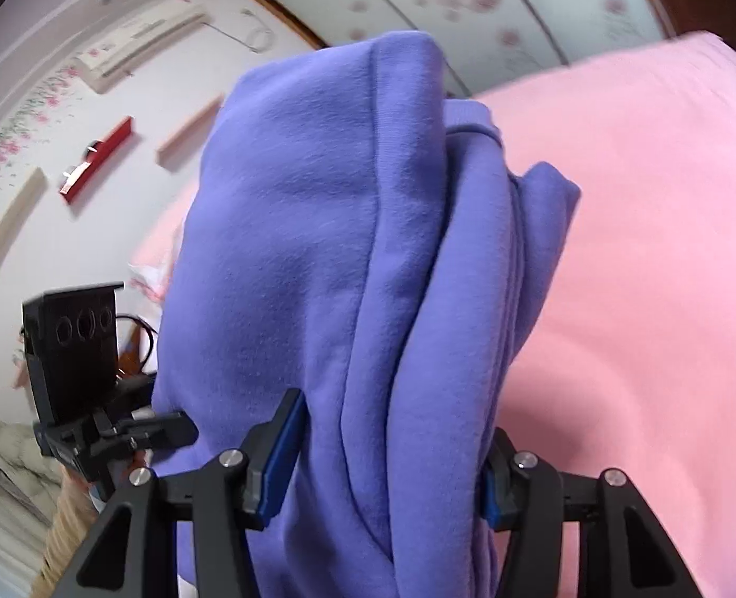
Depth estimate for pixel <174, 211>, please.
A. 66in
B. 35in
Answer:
B
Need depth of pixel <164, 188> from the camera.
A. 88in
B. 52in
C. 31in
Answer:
B
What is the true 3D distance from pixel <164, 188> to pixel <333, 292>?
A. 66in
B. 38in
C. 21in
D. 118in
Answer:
A
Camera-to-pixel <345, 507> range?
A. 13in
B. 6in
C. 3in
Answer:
C
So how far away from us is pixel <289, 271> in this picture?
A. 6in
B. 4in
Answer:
B
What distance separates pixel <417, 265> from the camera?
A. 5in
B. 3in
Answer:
B
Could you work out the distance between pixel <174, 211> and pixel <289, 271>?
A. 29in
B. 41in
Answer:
B
